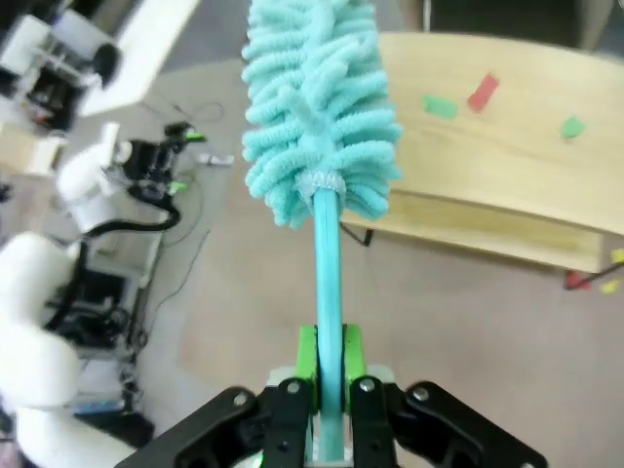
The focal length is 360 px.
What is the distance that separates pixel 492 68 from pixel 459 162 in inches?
4.34

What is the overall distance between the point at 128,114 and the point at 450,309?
1.870 metres

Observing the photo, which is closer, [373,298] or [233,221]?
[373,298]

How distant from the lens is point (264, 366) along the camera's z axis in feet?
2.483

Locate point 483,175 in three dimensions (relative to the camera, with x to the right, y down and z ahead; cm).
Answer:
(16.0, -6.1, 28.3)

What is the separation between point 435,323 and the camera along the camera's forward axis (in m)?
0.585

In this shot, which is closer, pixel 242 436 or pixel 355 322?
pixel 242 436

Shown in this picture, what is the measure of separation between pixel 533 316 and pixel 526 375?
0.100 meters

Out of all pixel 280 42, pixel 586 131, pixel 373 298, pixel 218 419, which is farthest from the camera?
pixel 373 298

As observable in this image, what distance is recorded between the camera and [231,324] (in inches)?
32.81

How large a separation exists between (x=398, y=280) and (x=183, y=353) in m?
0.615

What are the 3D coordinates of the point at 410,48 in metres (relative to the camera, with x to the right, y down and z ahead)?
(0.122, -0.219, 0.346)

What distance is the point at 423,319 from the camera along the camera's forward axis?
1.962 ft

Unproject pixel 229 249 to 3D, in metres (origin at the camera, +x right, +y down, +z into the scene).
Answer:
(-0.182, 0.013, 0.885)

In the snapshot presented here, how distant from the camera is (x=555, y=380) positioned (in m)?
0.446

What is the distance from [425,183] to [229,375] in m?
0.681

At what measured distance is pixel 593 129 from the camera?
23.0 centimetres

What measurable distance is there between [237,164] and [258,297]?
37.0 cm

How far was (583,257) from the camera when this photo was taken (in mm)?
365

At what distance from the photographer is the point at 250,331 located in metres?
0.800

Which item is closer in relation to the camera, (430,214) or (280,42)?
(280,42)

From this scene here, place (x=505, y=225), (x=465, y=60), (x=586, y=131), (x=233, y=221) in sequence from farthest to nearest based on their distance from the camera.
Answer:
(x=233, y=221), (x=505, y=225), (x=465, y=60), (x=586, y=131)

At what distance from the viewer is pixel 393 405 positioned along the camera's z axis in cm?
10.0
